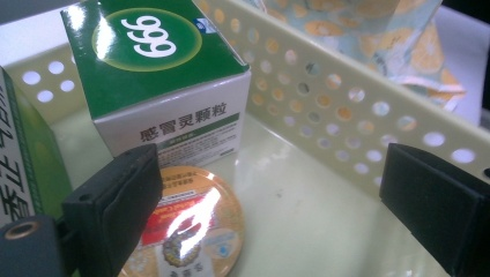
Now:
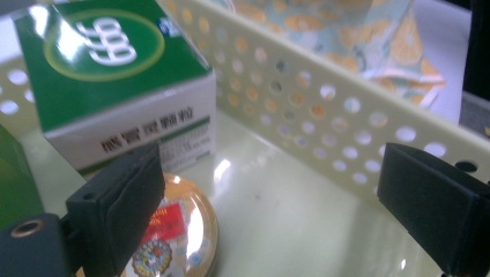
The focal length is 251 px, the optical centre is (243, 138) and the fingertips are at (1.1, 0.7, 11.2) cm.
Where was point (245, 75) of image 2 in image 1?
[272, 76]
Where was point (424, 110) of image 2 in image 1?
[449, 113]
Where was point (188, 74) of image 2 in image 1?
[225, 70]
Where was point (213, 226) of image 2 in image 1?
[239, 220]
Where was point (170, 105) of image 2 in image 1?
[206, 99]
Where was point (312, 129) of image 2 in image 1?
[336, 131]
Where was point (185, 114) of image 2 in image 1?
[218, 109]
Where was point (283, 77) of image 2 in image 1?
[312, 79]
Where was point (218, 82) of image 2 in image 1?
[251, 80]
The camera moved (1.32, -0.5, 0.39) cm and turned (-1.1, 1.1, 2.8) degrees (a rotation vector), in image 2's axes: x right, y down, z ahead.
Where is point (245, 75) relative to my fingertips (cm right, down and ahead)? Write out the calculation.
Same point in image 1: (272, 76)
Lens distortion: small
Without the rotation = (272, 76) rotated by (1.1, -1.1, -2.8) degrees = (264, 70)
Disparity in x = 264 - 245 = 19 px
Pixels from centre = 264 - 243 = 21 px
Depth = (focal length * move right - pixels from centre * move ahead) / disparity = (251 * 1.32 - 21 * 0.39) / 19 = (331.32 - 8.19) / 19 = 323.13 / 19 = 17.0 cm
Right of the camera = (x - centre x) * depth / focal length = (245 - 243) * 17.0 / 251 = 0.1 cm
Down from the camera = (y - centre y) * depth / focal length = (75 - 138) * 17.0 / 251 = -4.3 cm
From the fingertips = (right, down, depth) - fingertips = (0.1, -4.3, 17.0) - (1.1, 0.7, 11.2) = (-1.0, -5.0, 5.8) cm
Between the fingers? no
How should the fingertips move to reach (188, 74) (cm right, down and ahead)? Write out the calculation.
Same point in image 1: (225, 70)
Lens distortion: small
Without the rotation = (225, 70) rotated by (1.1, -1.1, -2.8) degrees = (217, 66)
Disparity in x = 217 - 188 = 29 px
Pixels from centre = 217 - 243 = -26 px
Depth = (focal length * move right - pixels from centre * move ahead) / disparity = (251 * 1.32 - (-26) * 0.39) / 29 = (331.32 - (-10.14)) / 29 = 341.46 / 29 = 11.8 cm
Right of the camera = (x - centre x) * depth / focal length = (188 - 243) * 11.8 / 251 = -2.6 cm
Down from the camera = (y - centre y) * depth / focal length = (74 - 138) * 11.8 / 251 = -3.0 cm
From the fingertips = (right, down, depth) - fingertips = (-2.6, -3.0, 11.8) - (1.1, 0.7, 11.2) = (-3.7, -3.7, 0.6) cm
Between the fingers? no
